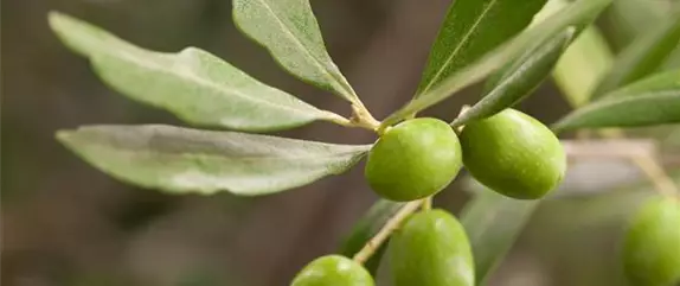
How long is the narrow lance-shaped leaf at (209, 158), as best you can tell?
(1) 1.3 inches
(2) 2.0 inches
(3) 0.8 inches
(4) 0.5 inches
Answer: (2)
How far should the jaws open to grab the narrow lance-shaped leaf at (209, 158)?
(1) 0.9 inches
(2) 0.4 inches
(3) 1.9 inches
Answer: (2)
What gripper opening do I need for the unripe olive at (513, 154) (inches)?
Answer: 0.6 inches
